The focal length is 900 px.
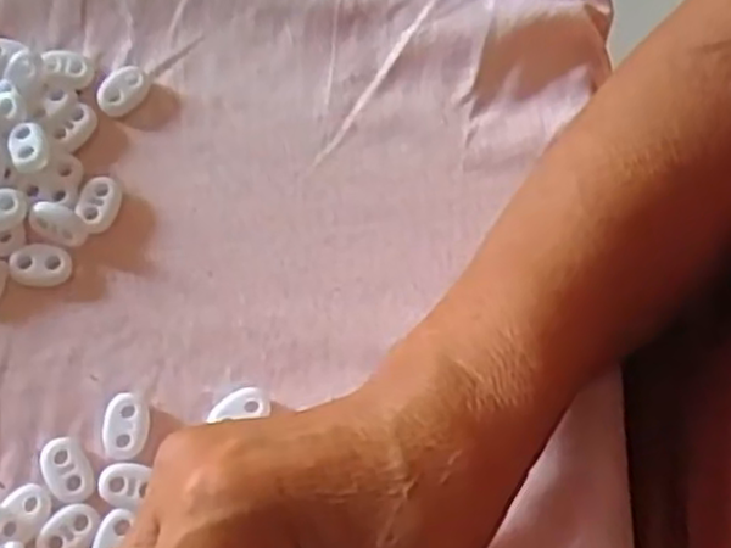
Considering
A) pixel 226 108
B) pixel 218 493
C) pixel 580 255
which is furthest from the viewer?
pixel 226 108

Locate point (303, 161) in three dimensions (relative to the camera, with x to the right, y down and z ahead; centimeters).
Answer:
(-2.4, -4.3, 34.9)

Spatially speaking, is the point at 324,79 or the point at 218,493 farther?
the point at 324,79

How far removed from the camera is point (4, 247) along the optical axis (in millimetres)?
316

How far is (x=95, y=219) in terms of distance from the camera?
1.064 feet

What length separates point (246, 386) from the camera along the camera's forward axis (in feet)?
1.023

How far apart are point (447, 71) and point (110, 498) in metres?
0.209

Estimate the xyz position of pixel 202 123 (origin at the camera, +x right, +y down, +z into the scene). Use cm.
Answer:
(-6.4, -5.9, 35.0)

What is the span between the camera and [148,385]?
309 mm

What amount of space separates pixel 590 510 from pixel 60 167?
8.80 inches

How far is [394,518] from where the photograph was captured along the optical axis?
220 mm

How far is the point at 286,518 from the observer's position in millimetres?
209

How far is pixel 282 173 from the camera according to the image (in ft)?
1.136

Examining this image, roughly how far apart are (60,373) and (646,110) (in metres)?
0.217

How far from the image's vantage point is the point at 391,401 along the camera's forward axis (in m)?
0.242

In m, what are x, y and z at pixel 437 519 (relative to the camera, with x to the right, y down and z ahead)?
(0.018, 0.061, 0.225)

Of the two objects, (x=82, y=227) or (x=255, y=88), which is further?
(x=255, y=88)

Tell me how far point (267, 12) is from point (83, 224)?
118 millimetres

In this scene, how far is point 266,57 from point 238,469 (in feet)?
0.663

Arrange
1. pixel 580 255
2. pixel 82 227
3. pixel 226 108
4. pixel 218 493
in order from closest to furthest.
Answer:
pixel 218 493 → pixel 580 255 → pixel 82 227 → pixel 226 108

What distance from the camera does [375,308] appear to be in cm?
33.2

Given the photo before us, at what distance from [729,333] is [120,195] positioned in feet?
0.704

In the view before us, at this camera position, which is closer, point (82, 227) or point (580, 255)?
point (580, 255)
